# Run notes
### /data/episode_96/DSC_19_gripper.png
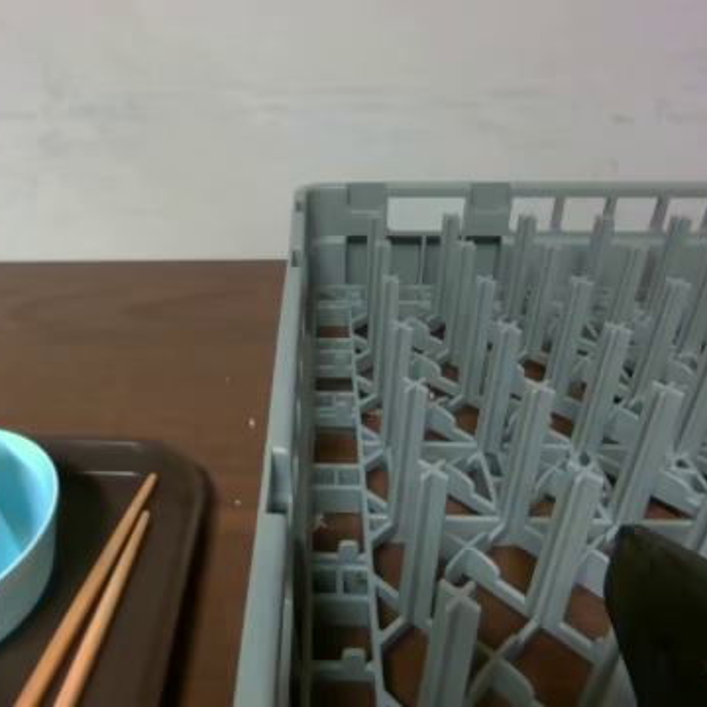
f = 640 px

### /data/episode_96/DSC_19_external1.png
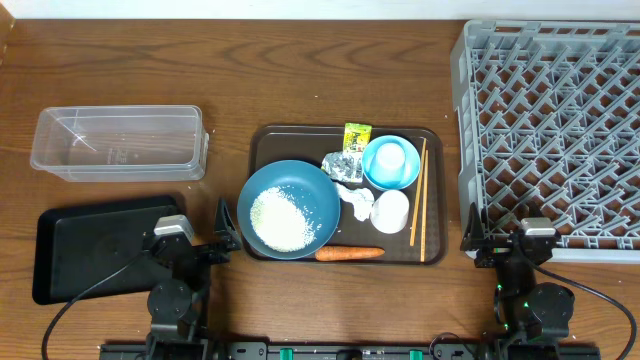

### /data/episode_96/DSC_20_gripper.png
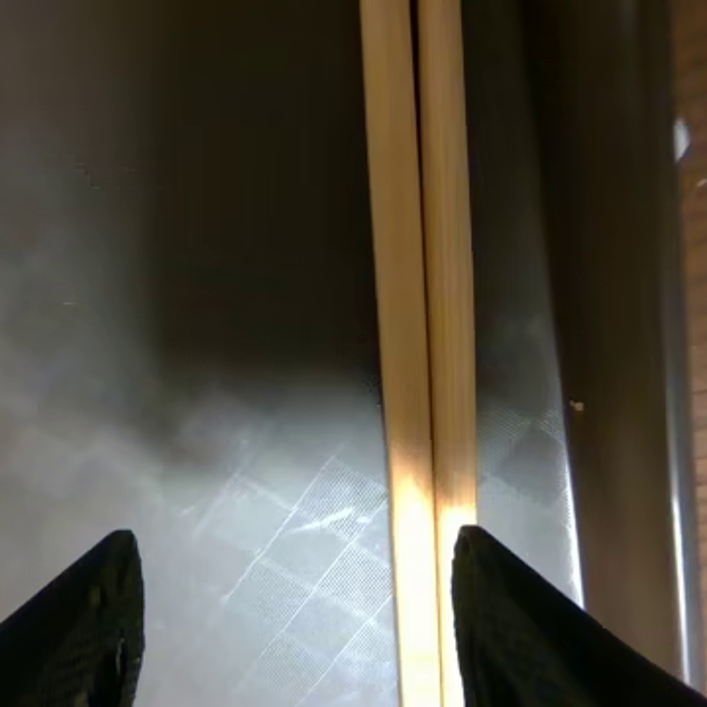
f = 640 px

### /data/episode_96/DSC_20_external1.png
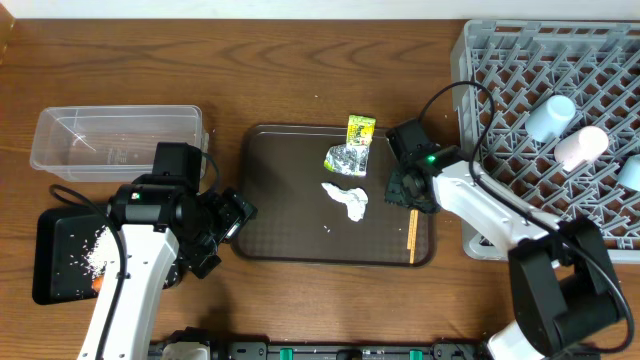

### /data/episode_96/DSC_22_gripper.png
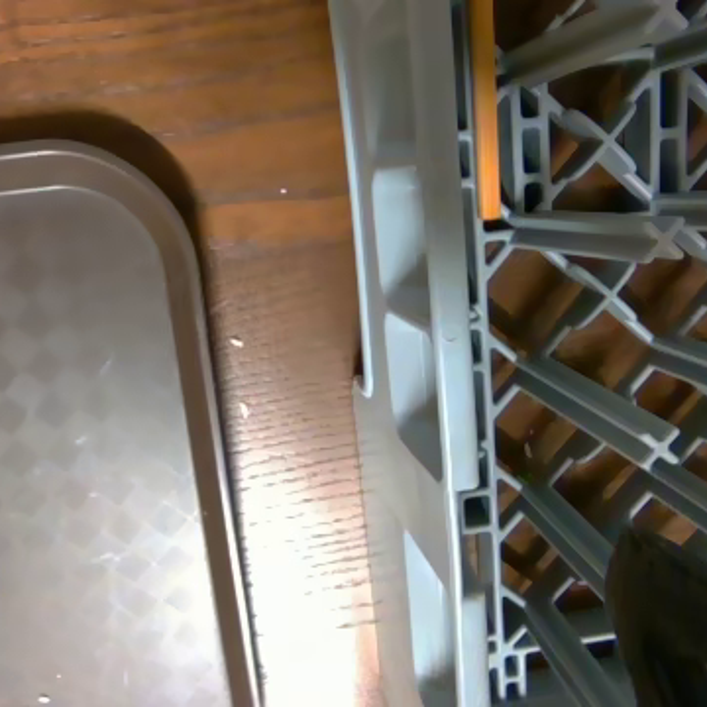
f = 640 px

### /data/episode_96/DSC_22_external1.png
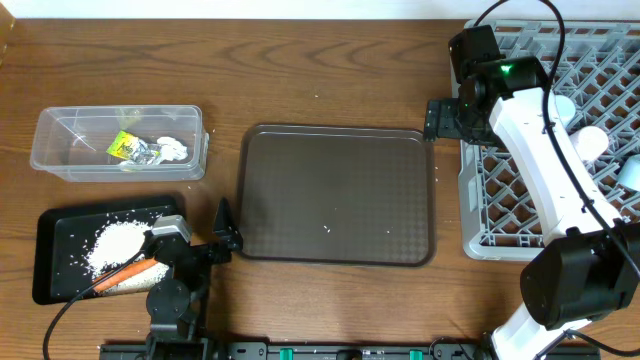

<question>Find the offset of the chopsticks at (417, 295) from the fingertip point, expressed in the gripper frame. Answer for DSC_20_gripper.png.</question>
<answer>0.8 inches to the right; 1.5 inches up; 0.9 inches forward</answer>
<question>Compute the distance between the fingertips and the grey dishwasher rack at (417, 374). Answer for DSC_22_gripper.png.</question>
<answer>3.4 inches</answer>
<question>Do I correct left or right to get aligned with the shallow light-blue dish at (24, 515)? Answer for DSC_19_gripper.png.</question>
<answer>left</answer>
